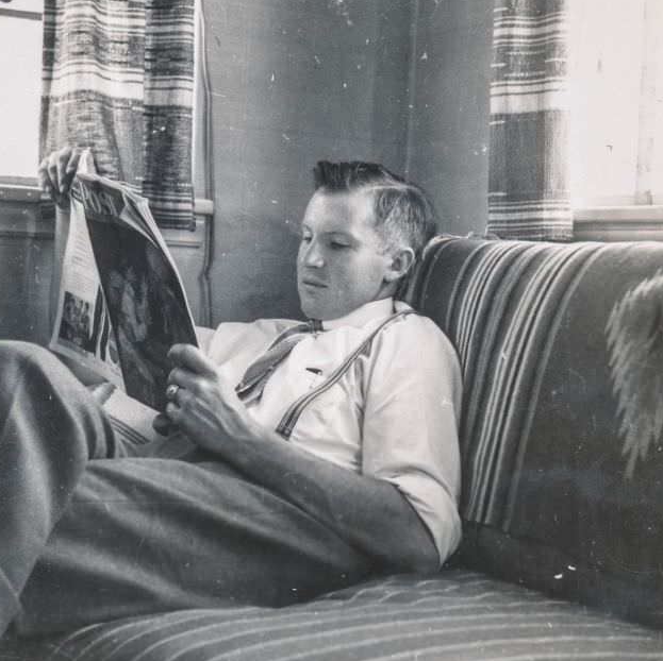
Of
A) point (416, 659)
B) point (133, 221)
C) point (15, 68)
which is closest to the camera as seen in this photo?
point (416, 659)

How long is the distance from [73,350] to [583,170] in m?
0.77

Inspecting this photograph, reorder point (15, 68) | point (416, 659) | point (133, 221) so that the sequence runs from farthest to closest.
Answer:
point (15, 68), point (133, 221), point (416, 659)

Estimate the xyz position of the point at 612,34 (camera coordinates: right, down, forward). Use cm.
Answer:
(39, -41, 144)

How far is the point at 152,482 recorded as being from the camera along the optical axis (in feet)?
3.34

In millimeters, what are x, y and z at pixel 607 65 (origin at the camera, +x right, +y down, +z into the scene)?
(390, -376, 1452)

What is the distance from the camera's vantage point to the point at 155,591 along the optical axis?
993mm

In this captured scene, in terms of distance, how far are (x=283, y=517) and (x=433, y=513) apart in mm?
172

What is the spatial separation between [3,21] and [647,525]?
992 millimetres

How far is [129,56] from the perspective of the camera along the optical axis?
1.41 metres

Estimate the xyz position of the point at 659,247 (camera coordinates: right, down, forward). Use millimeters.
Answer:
(340, -87, 1064)

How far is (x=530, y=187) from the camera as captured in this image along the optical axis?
143 centimetres

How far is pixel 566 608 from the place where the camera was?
41.3 inches

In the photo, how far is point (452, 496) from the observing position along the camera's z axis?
115 cm

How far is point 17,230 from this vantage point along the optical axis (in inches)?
51.9

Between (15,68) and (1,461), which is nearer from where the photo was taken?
(1,461)

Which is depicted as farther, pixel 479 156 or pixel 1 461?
pixel 479 156

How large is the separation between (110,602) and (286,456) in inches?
9.6

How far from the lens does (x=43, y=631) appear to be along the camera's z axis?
950mm

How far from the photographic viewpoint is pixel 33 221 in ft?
4.37

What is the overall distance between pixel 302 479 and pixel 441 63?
2.11 feet

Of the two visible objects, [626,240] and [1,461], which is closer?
[1,461]

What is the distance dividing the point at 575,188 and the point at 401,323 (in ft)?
1.30
